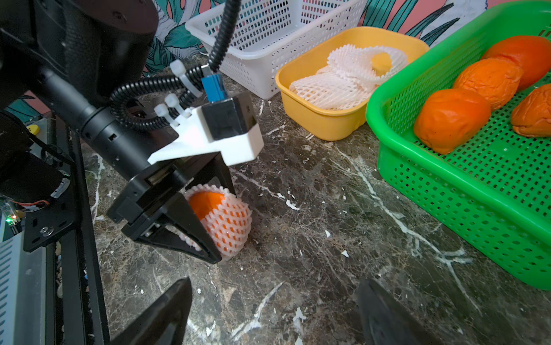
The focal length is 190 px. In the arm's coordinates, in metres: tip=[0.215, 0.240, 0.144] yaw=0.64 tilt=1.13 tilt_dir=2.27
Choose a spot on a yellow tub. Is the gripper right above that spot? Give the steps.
Yellow tub: pixel (331, 125)
Spot straight below the gripper: (288, 315)
Gap right in the picture ~ 0.074 m
Gap up in the picture ~ 0.212 m
Picture right, in the arm's axes = (cos(yaw), sin(yaw)) = (cos(0.64), sin(0.64)) = (0.802, 0.597)
Picture up, in the arm's axes = (-sin(yaw), cos(yaw)) = (-0.597, 0.802)
Move = gap right * picture right + gap up * picture up = 0.074 * (0.802, 0.597) + 0.212 * (-0.597, 0.802) = (-0.067, 0.214) m
Goal = tip + move = (0.215, 0.240) + (-0.067, 0.214) = (0.148, 0.454) m
Length of the move = sqrt((-0.067)**2 + 0.214**2) = 0.224 m
Lined up (within 0.02 m)? 0.224 >= 0.02, so no
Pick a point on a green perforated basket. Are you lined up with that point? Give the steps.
Green perforated basket: pixel (483, 188)
Spot straight below the gripper: (288, 315)
Gap right in the picture ~ 0.157 m
Gap up in the picture ~ 0.068 m
Picture right, in the arm's axes = (cos(yaw), sin(yaw)) = (cos(0.64), sin(0.64)) = (0.802, 0.597)
Picture up, in the arm's axes = (-sin(yaw), cos(yaw)) = (-0.597, 0.802)
Move = gap right * picture right + gap up * picture up = 0.157 * (0.802, 0.597) + 0.068 * (-0.597, 0.802) = (0.085, 0.148) m
Goal = tip + move = (0.215, 0.240) + (0.085, 0.148) = (0.300, 0.388) m
Length of the move = sqrt(0.085**2 + 0.148**2) = 0.171 m
Lined up (within 0.02 m)? 0.171 >= 0.02, so no
